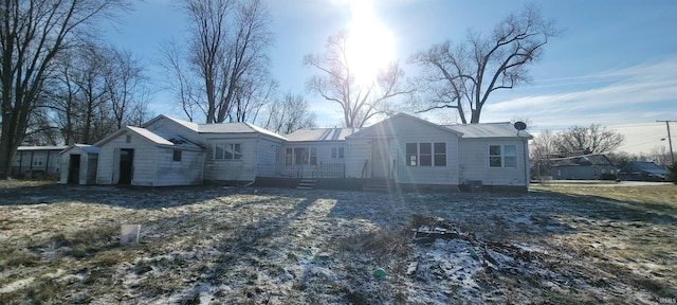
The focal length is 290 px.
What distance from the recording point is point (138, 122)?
34.4 meters

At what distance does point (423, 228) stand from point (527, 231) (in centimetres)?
274

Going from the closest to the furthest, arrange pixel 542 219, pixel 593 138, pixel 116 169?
pixel 542 219, pixel 116 169, pixel 593 138

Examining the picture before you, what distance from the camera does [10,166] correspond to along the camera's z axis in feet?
64.9

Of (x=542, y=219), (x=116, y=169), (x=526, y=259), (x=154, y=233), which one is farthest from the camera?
(x=116, y=169)

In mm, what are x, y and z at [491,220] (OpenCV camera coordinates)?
(4216, 1882, 7992)

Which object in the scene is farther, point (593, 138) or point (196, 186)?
point (593, 138)

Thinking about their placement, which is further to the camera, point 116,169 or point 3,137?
point 3,137

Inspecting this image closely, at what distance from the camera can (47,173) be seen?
89.4 ft

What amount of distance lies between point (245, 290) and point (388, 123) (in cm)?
1380

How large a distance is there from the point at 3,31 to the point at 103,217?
68.8 ft

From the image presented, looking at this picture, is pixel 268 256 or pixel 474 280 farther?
pixel 268 256

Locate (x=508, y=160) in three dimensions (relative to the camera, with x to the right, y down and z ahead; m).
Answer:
(9.19, 0.43, 15.68)

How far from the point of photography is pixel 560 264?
479cm

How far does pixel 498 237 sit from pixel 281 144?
16193mm

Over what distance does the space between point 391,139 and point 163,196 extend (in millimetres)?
11285

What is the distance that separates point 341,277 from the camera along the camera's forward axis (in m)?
4.18

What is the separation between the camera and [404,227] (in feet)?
23.3

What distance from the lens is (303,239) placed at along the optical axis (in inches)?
236

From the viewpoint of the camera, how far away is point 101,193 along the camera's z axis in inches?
483

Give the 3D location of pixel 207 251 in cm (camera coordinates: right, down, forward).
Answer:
(-231, 175, 512)

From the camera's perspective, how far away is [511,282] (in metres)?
4.09

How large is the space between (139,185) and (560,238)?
17.2 meters
